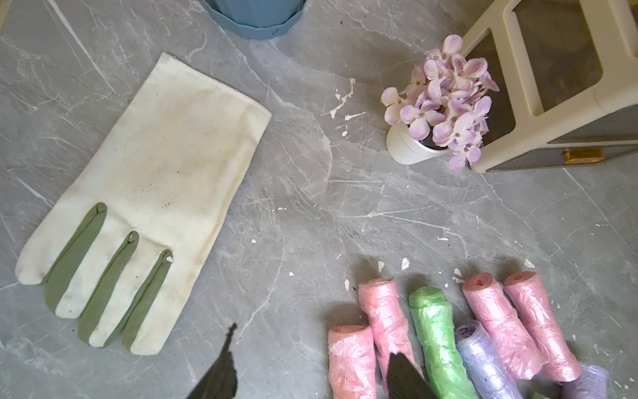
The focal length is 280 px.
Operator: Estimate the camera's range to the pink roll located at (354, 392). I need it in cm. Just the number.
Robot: 23.8
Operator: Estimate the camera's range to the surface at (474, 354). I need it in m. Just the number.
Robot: 0.276
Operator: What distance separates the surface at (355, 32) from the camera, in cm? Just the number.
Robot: 37.2
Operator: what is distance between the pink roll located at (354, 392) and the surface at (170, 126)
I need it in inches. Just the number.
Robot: 11.6
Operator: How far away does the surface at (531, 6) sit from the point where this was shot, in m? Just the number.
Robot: 0.284
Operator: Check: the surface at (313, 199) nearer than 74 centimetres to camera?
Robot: Yes.
